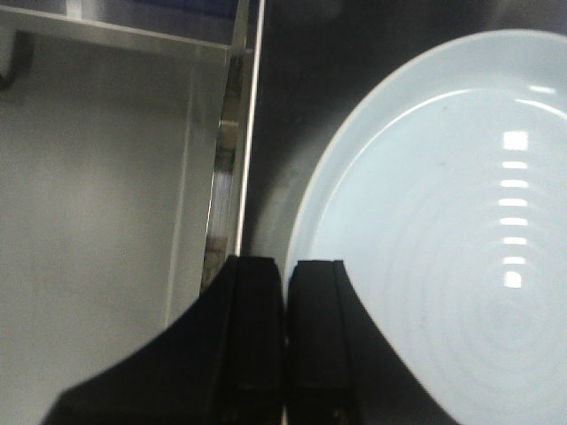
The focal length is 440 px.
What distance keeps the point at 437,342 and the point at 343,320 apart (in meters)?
0.093

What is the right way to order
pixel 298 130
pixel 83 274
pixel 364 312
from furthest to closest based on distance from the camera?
pixel 83 274 > pixel 298 130 > pixel 364 312

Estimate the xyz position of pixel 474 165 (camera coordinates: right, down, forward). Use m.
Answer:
(0.080, -0.011, 0.175)

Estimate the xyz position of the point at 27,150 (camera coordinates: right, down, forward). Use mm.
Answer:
(-502, -85, 907)

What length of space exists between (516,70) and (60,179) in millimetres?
878

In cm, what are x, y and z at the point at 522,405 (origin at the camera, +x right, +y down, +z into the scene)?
(9.4, 8.1, 16.6)

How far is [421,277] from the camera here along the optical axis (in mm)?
167

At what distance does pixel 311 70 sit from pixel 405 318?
0.098m

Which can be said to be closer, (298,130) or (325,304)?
(325,304)

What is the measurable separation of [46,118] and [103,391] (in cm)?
94.7

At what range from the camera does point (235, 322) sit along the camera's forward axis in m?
0.089

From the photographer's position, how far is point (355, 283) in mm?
162

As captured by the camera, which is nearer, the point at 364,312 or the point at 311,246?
the point at 364,312

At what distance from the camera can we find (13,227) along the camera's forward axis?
2.905 feet

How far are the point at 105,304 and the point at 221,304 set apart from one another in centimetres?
84.4

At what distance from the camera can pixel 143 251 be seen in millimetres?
883

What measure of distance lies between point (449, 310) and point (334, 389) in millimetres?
110

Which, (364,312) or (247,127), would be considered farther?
(247,127)

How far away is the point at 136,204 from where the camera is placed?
2.868ft

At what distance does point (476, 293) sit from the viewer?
0.556ft

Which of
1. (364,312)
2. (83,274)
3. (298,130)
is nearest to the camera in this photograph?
(364,312)

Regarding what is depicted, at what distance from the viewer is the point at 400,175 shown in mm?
169

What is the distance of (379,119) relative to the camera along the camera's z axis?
0.526 feet
